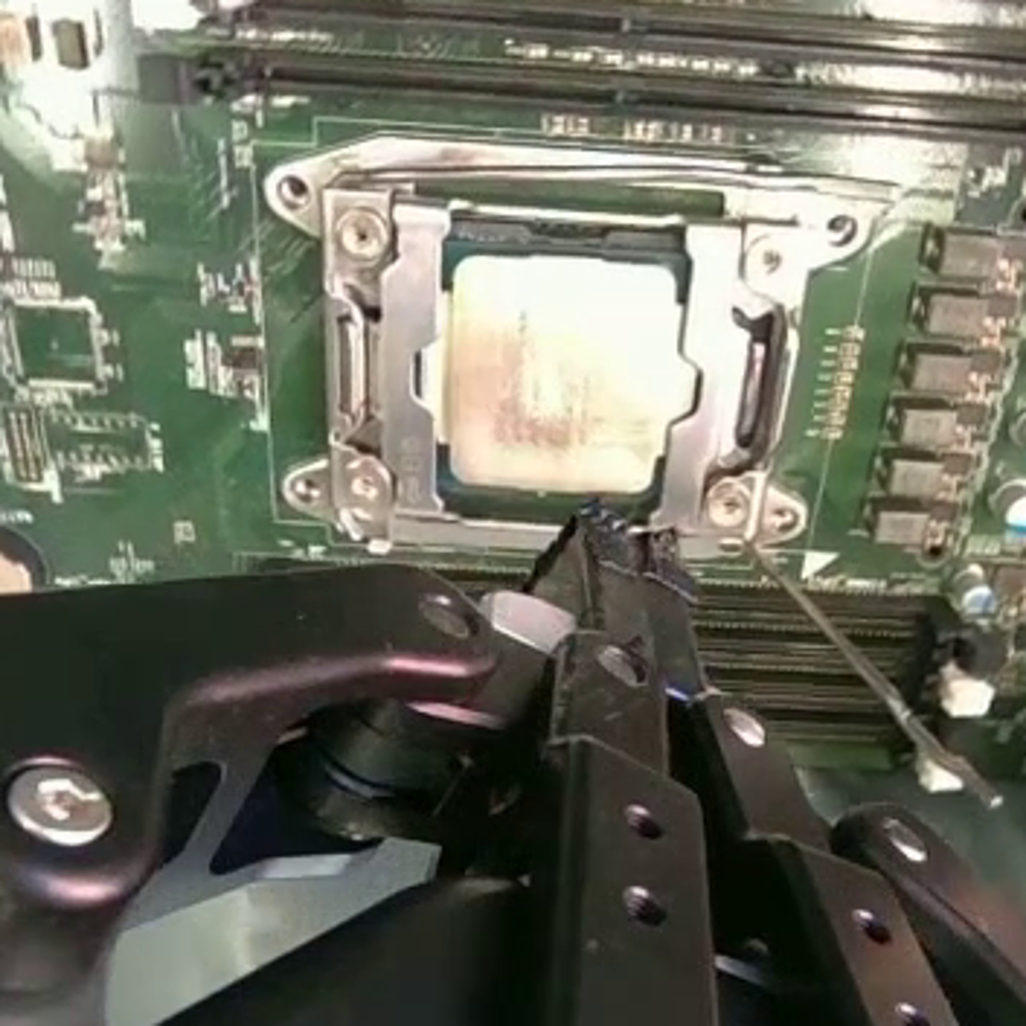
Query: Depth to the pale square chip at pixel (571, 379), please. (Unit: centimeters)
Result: 20.5 centimeters
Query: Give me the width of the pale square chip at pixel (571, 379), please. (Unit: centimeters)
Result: 4.8 centimeters
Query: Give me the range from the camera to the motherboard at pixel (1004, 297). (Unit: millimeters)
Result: 202 millimeters
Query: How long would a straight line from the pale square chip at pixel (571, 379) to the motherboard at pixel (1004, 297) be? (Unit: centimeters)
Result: 7.8 centimeters
